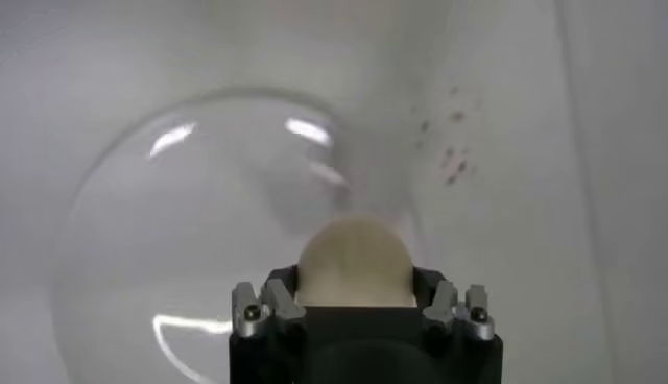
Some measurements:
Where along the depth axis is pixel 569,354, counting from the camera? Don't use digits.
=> Fifteen inches
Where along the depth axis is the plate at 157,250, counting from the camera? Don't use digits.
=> Twelve inches
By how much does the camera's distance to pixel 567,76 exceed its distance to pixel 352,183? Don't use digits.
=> Two inches
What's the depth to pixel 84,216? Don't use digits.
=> Eleven inches
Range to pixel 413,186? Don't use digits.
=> Fourteen inches
